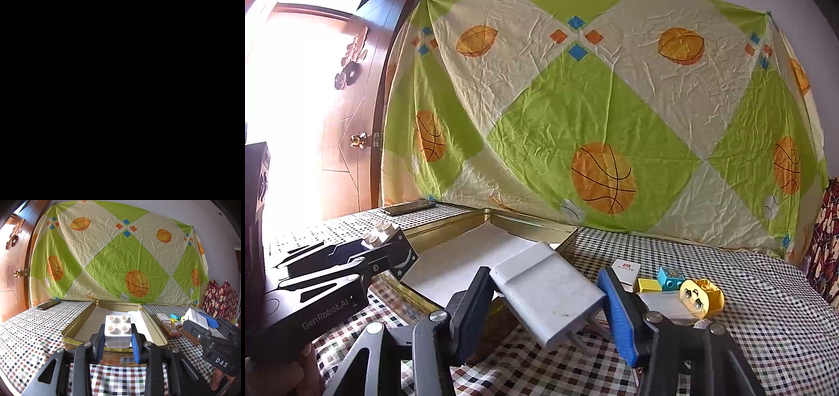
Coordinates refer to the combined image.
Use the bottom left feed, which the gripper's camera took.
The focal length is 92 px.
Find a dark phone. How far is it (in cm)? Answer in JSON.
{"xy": [48, 304], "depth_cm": 39.7}
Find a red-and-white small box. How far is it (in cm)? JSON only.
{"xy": [162, 316], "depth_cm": 33.2}
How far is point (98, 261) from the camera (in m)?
0.467
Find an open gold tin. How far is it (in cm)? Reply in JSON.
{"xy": [78, 320], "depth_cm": 22.2}
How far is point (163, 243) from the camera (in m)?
0.472
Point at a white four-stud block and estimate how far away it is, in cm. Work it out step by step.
Position in the image: (117, 331)
Endpoints: (104, 332), (131, 331)
Span in pixels = √((131 − 104)² + (332 − 331)²) = 27 px
True span ≈ 3.0 cm
Depth = focal length × true span / span in pixels = 92 × 3.0 / 27 = 10.2 cm
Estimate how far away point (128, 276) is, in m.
0.508
